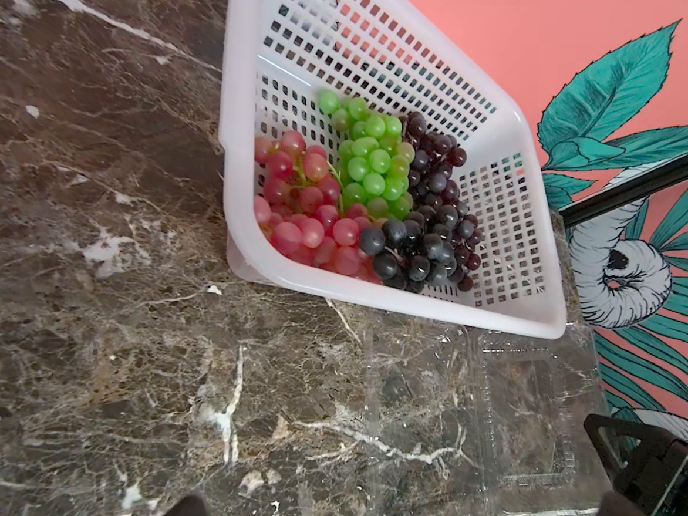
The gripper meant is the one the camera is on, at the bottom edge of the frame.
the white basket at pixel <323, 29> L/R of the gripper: left
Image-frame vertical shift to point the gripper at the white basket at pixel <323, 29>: up
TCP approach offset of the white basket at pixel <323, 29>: 347 millimeters
